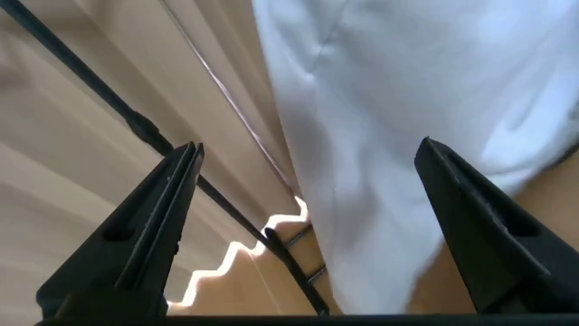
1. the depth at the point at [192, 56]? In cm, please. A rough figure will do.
Around 63cm
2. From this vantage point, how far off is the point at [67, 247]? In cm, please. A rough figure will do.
Around 80cm
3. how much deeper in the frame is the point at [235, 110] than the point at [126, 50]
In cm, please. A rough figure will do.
Around 16cm
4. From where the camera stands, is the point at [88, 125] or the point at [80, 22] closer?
The point at [80, 22]
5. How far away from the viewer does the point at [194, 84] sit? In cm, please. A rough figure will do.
Around 69cm
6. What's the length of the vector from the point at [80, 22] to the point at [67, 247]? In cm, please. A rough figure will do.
Around 59cm
